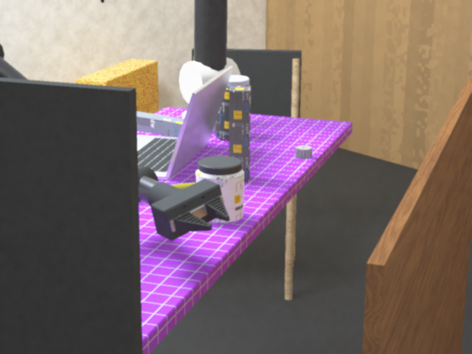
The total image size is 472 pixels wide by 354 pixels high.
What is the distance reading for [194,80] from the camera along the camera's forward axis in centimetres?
230.0

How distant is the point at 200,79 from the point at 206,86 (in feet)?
1.129

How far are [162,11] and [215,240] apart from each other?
151.00 inches

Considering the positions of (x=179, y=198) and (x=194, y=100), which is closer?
(x=179, y=198)

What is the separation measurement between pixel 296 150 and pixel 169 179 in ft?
1.048

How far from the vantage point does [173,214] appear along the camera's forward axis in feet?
4.711

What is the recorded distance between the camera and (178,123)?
2.253 m

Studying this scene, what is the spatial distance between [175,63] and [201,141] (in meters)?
3.359

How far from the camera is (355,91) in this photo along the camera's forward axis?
5325 mm

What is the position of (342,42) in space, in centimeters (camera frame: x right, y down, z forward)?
(60.2, -76.1, 533.5)

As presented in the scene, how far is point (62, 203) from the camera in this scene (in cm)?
117.3

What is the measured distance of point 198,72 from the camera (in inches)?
89.69

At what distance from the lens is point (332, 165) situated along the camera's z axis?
16.874 ft

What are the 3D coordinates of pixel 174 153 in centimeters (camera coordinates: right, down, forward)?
(-12.4, -4.7, 190.8)

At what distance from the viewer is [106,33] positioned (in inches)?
199.77

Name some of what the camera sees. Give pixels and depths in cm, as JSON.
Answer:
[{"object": "box", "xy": [240, 126], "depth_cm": 188.8}, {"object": "laptop", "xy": [190, 131], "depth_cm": 195.5}]

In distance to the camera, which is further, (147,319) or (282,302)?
(282,302)

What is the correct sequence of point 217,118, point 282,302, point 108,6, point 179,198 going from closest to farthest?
point 179,198 → point 217,118 → point 282,302 → point 108,6
